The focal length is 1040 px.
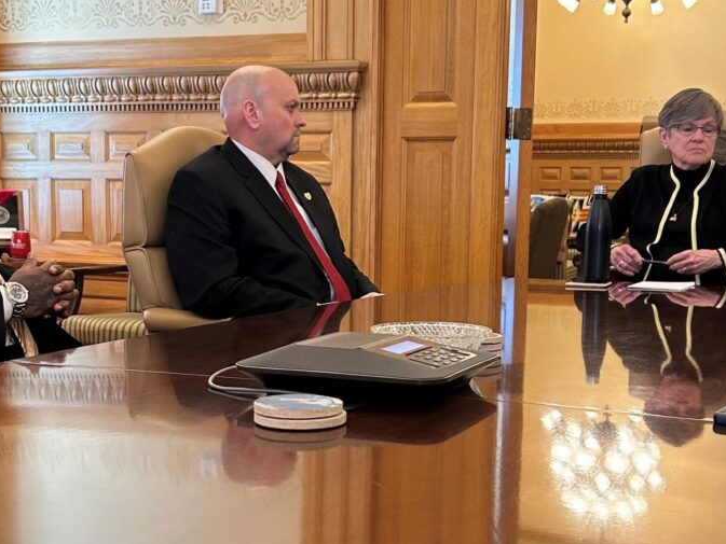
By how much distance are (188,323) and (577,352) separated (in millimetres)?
1132

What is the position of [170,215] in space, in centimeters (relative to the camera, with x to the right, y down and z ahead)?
(-47, -14, 253)

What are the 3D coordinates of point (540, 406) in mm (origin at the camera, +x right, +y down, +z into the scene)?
(174, 132, 1015)

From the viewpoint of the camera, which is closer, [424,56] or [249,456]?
[249,456]

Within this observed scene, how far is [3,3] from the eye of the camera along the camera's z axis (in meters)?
4.96

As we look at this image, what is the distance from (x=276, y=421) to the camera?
2.89 feet

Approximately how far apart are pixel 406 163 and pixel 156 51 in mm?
1298

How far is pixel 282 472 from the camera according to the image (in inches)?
29.3

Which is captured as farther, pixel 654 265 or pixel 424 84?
pixel 424 84

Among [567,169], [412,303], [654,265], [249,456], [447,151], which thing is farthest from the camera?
[567,169]

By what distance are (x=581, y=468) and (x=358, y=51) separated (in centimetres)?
373

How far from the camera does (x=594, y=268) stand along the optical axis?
2.55 metres

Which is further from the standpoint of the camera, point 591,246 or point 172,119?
point 172,119

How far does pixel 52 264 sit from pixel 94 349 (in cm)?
92

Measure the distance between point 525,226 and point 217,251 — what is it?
6.30 ft

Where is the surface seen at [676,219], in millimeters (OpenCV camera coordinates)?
(1007, -169, 3340)

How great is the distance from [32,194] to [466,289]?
3.23 meters

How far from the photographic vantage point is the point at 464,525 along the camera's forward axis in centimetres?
63

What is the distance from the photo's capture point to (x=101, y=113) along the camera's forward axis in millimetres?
4826

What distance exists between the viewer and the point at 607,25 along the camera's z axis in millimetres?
8473

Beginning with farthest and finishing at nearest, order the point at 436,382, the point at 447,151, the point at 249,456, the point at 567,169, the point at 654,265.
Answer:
the point at 567,169
the point at 447,151
the point at 654,265
the point at 436,382
the point at 249,456

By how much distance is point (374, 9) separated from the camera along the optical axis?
169 inches

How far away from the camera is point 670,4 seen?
831cm
